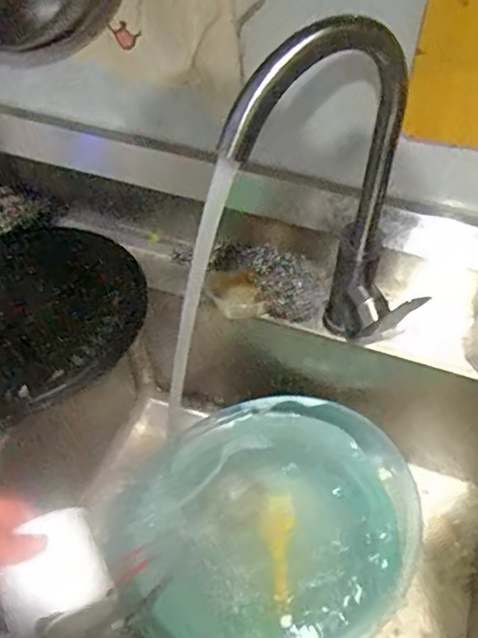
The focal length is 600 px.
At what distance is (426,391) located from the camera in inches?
29.09

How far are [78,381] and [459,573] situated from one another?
0.48m

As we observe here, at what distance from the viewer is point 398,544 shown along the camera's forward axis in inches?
22.98

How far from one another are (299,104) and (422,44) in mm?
141

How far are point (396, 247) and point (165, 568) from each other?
401 mm

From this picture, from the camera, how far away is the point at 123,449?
0.79m

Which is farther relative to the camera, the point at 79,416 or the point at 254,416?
the point at 79,416

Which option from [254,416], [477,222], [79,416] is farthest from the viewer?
[79,416]

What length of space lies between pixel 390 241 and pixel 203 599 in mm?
403

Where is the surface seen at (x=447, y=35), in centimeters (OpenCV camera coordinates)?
(16.7, -22.4, 45.5)

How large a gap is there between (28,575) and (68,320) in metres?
0.33

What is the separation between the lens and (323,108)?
22.66 inches

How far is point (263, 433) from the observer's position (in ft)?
2.29

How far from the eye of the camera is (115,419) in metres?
0.82

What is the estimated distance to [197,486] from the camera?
2.160ft

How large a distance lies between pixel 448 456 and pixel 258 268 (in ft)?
1.20

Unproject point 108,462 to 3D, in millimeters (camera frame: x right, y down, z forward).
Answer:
(-161, 185, 795)

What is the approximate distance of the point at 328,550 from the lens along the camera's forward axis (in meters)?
0.60

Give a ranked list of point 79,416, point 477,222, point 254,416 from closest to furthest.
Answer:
point 477,222 < point 254,416 < point 79,416

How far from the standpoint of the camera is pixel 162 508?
2.096 feet

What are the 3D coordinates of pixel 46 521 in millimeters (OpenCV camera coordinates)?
(-123, 135, 414)

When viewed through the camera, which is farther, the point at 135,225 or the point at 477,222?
the point at 135,225

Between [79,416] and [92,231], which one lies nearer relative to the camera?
[92,231]
